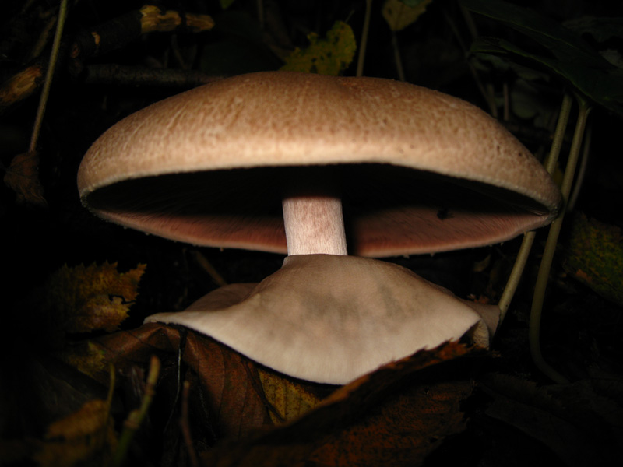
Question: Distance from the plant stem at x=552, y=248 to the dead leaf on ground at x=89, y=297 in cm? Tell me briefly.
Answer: approx 11.3 cm

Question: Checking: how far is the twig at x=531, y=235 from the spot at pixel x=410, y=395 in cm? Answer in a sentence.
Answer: My estimate is 5.3 cm.

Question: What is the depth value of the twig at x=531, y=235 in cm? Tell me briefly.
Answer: 12.9 cm or so.

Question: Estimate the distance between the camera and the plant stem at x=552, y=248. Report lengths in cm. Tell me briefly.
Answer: Depth: 12.9 cm.

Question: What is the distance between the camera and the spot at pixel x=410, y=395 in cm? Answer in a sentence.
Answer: It's about 10.8 cm away.

